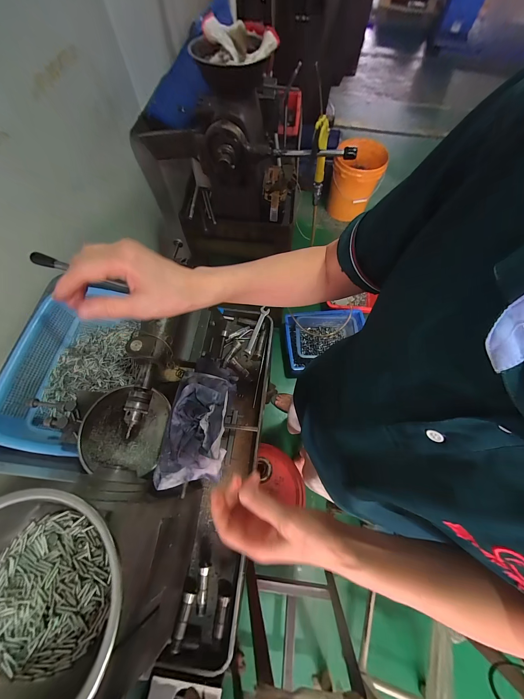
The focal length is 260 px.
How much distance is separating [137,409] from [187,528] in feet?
0.86

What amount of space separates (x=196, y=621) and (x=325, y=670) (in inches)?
36.31

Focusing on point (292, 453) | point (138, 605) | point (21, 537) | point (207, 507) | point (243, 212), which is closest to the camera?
point (21, 537)

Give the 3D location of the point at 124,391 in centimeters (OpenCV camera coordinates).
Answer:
(-24.1, 7.4, 44.7)

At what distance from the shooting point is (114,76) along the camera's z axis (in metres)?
0.91

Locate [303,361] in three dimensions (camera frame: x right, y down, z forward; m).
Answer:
(0.211, 0.066, 1.315)

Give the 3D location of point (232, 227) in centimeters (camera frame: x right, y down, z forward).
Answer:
(-9.7, -38.9, 82.6)

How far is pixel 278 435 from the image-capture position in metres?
1.23

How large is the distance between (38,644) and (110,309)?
0.32 metres

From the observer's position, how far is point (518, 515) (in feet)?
0.47

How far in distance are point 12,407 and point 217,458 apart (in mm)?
463

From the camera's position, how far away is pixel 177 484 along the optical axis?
35.7 centimetres

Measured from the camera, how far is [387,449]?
236mm

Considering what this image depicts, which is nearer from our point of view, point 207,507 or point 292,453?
point 207,507

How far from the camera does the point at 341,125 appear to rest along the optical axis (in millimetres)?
2185

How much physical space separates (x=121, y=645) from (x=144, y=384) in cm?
30.8

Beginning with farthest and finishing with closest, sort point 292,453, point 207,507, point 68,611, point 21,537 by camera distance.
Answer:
point 292,453
point 207,507
point 21,537
point 68,611

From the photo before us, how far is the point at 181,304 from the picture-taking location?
24.6 centimetres

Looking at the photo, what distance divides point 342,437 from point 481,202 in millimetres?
253

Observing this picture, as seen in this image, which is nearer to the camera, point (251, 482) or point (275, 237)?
point (251, 482)

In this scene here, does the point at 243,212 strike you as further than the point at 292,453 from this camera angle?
No

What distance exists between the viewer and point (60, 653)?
237mm

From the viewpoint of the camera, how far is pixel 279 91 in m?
0.77
